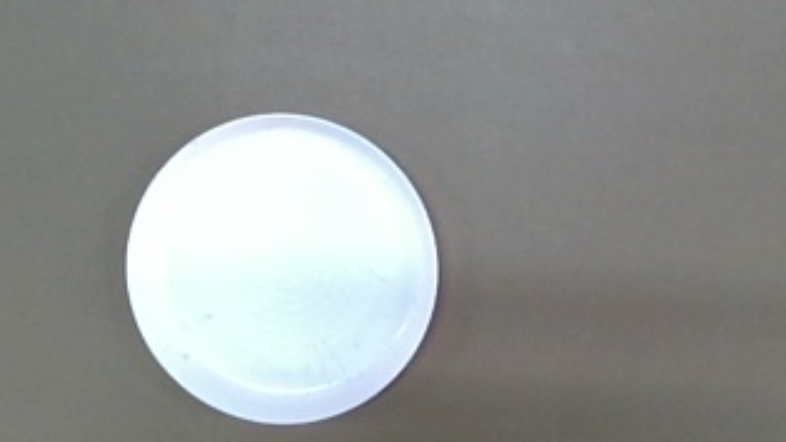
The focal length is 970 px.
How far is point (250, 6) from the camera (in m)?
0.579
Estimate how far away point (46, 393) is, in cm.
59.5
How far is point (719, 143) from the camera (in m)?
0.574
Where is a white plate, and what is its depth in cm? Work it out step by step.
Pixel: (283, 268)
Edges: (172, 159), (391, 378)
Size in pixels = sqrt((391 - 172)^2 + (378 - 159)^2) = 310 px
Physical size: about 18.4 cm
Distance = focal length * physical size / size in pixels = 970 * 18.4 / 310 = 57.6 cm
